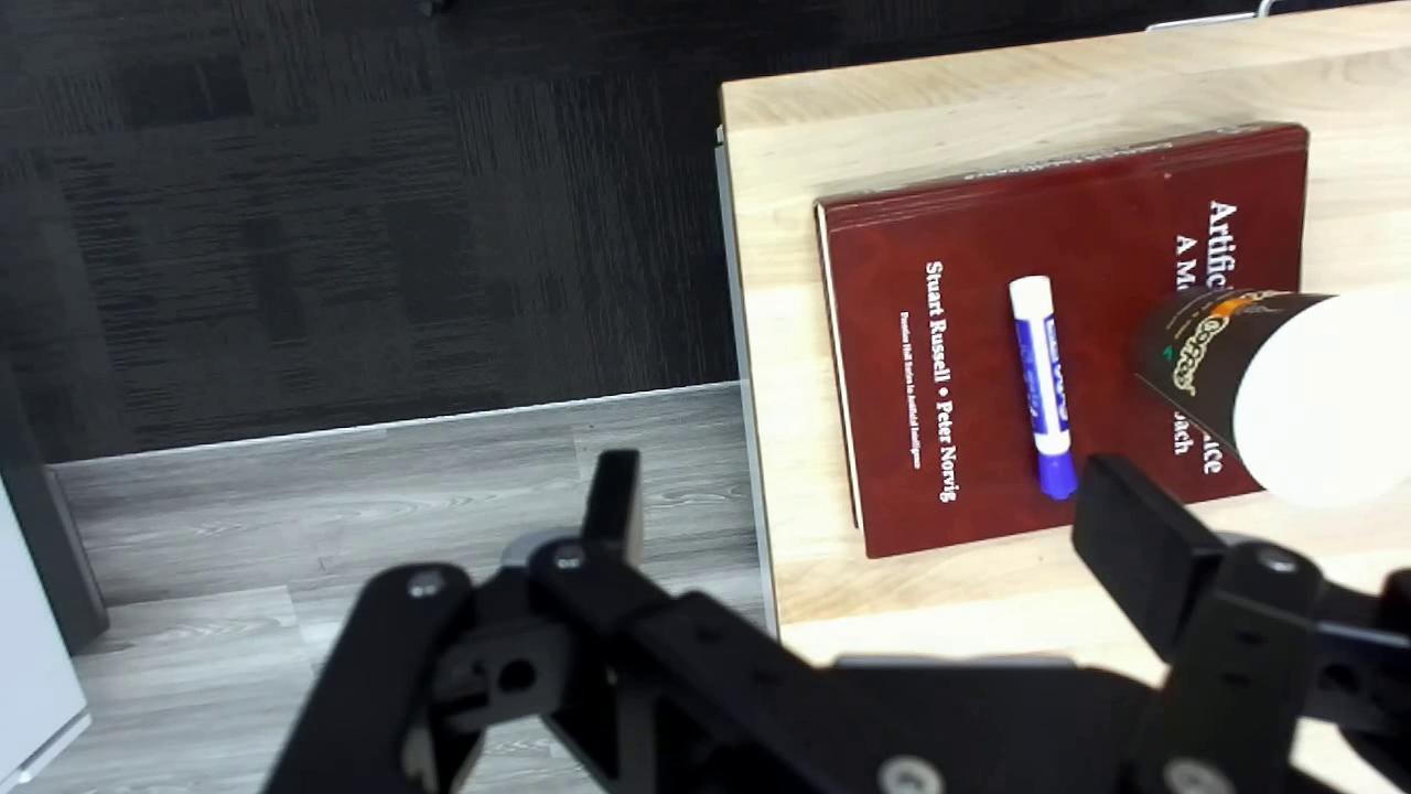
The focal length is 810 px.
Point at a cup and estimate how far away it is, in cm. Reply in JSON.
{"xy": [1271, 362], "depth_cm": 32.6}
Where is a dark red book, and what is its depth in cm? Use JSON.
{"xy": [1149, 218], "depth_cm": 40.8}
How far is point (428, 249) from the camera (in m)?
1.30
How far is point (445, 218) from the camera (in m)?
1.29
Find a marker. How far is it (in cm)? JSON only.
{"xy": [1031, 293], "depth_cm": 40.4}
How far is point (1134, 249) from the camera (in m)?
0.41
